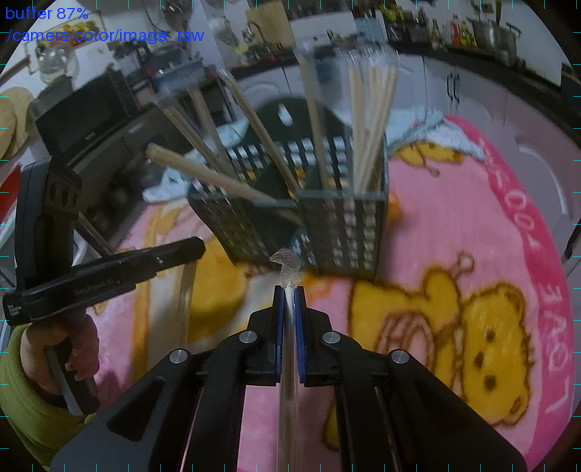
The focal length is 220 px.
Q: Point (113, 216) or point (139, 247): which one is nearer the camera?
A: Closer: point (139, 247)
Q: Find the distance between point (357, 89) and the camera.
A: I'd say 5.8 inches.
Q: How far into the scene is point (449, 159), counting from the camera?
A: Close to 11.5 inches.
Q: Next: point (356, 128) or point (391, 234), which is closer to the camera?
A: It's point (356, 128).
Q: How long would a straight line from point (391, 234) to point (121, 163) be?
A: 53.9 inches
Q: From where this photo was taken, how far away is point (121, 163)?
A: Approximately 38.0 inches.
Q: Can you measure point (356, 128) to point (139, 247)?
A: Roughly 16.5 inches in a straight line.
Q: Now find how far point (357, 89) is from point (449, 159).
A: I get 10.4 inches.
